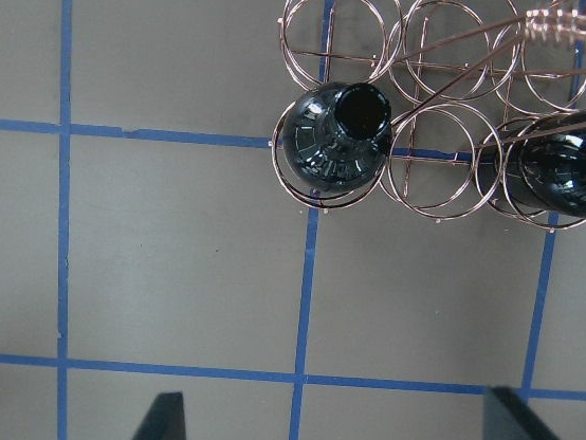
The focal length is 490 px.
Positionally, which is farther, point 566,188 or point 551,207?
point 551,207

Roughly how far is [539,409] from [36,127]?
0.585m

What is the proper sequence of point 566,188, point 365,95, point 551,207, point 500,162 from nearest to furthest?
point 365,95
point 566,188
point 551,207
point 500,162

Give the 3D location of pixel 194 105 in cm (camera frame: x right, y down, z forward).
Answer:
(-9.4, -10.9, 46.5)

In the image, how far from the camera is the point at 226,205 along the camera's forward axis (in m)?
0.481

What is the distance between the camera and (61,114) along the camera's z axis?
1.532ft

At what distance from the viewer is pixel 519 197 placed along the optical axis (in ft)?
1.212

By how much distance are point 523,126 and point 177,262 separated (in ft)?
1.171

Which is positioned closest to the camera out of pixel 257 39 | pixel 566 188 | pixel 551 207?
pixel 566 188

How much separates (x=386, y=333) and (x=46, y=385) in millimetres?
357

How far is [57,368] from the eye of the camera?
508mm

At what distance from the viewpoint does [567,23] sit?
6.02 inches

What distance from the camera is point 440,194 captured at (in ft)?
1.562

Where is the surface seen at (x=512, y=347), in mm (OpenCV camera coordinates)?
(227, 132, 503)

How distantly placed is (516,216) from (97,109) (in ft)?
1.297

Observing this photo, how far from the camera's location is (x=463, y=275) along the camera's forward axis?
1.610 feet

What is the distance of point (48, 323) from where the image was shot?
1.641 feet

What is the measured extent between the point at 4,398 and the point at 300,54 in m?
0.465

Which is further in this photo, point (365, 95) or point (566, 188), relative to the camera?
point (566, 188)

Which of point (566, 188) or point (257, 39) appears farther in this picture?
point (257, 39)

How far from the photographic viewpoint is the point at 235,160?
47.4cm

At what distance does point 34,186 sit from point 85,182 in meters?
0.050

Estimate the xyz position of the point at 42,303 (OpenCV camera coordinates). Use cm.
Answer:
(-25.3, 8.4, 49.7)
